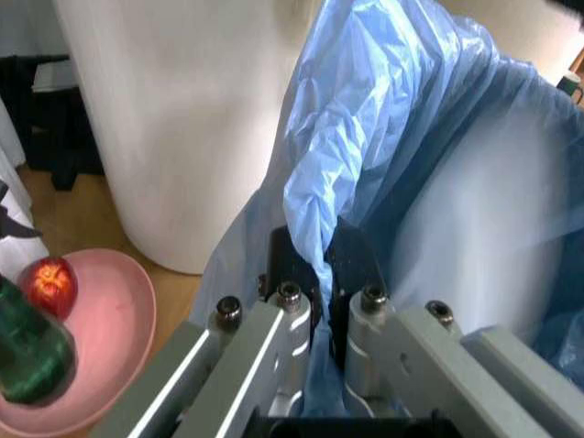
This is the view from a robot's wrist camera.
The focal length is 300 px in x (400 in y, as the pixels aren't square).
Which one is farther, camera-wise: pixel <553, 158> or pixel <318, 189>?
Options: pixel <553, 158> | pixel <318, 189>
pixel <553, 158>
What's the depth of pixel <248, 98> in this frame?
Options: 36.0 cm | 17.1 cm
36.0 cm
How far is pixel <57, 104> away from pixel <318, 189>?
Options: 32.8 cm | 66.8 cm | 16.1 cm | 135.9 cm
66.8 cm
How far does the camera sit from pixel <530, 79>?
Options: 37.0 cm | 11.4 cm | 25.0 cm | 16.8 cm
16.8 cm
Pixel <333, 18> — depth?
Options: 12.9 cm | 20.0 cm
12.9 cm
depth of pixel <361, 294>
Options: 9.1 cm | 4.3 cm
9.1 cm
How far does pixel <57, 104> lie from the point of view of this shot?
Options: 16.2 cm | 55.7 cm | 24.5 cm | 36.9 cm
55.7 cm
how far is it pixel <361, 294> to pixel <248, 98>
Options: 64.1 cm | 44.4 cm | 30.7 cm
30.7 cm
